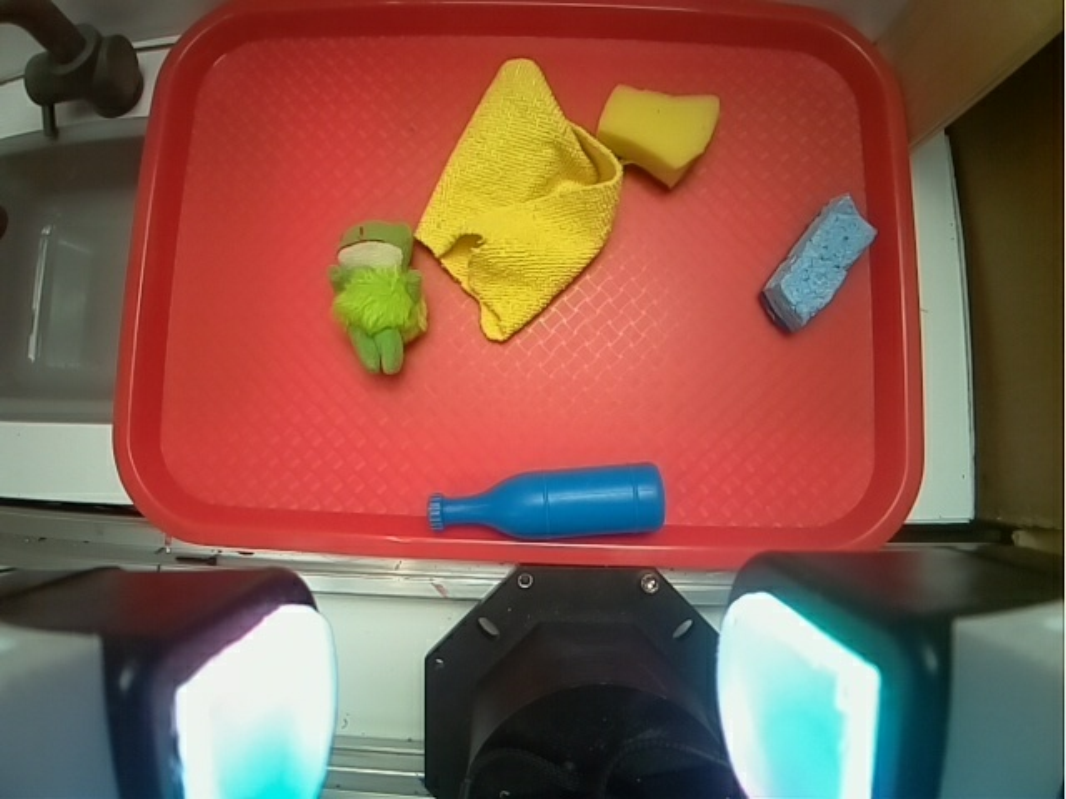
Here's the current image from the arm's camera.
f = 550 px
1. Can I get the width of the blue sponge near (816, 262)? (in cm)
3.1
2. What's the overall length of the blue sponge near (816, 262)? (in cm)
7.0
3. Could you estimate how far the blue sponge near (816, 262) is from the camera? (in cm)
26.4
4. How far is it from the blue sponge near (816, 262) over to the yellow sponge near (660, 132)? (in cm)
10.1
